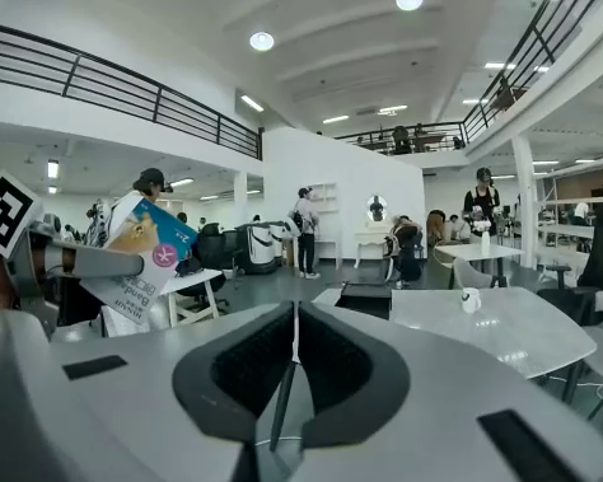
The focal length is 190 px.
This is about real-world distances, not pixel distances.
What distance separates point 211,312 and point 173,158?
9.891 feet

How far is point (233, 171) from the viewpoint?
13.230ft

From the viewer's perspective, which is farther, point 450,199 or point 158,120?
point 450,199

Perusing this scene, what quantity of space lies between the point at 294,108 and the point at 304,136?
3.448 meters

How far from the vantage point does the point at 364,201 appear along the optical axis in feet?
13.452

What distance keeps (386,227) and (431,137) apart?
11.565 ft

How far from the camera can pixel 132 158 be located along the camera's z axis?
2.552 meters

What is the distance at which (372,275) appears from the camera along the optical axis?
11.643 feet

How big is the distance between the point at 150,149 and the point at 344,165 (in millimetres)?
3843

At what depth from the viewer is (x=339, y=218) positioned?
4324mm

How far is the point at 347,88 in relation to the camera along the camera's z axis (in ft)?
18.516

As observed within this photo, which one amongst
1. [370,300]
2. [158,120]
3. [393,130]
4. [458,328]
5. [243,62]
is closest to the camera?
[458,328]

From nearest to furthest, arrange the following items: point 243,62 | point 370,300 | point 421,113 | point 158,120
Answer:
point 370,300 → point 158,120 → point 243,62 → point 421,113

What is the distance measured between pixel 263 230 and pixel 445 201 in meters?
5.841

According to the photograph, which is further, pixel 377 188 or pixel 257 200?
pixel 257 200

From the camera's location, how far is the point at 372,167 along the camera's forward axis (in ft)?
12.920

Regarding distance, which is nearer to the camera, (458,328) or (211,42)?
(458,328)

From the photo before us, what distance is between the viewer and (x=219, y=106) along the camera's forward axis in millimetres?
3592

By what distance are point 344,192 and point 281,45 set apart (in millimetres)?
4771

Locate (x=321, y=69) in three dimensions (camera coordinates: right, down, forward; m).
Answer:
(0.705, -5.583, 4.762)

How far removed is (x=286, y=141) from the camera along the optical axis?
447.4 cm

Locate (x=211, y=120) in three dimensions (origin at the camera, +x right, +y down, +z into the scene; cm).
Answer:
(-195.2, -255.2, 336.2)

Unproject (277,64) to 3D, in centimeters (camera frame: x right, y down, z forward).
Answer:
(-73.1, -558.2, 451.3)
